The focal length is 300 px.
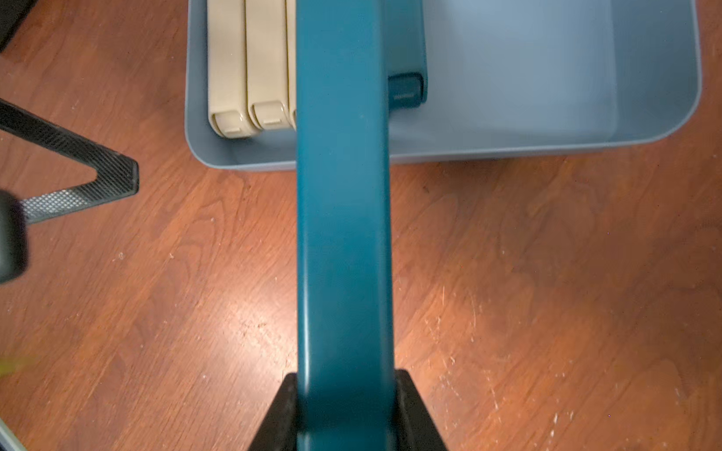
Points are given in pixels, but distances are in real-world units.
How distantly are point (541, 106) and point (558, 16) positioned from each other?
0.182ft

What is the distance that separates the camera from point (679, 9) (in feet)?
0.488

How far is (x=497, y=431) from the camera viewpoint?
0.612ft

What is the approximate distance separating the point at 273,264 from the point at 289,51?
132mm

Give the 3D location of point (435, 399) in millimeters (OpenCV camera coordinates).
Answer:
(48, 105, 192)

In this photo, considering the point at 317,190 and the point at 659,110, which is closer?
the point at 317,190

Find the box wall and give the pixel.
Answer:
[536, 147]

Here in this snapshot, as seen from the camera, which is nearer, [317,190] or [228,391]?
[317,190]

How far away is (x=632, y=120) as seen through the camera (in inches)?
6.82

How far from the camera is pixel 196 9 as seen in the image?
190 millimetres

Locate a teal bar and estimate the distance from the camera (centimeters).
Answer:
(342,192), 7.6 centimeters

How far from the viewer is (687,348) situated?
0.176 metres

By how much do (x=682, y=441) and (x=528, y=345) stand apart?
93 mm

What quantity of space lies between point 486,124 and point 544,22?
7.1 cm

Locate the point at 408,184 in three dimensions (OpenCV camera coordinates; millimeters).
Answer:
(32, -26, 202)

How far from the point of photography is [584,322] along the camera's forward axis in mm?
184

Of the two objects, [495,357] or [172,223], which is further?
[172,223]

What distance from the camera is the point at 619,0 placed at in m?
0.180

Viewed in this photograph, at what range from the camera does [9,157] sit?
0.257 m
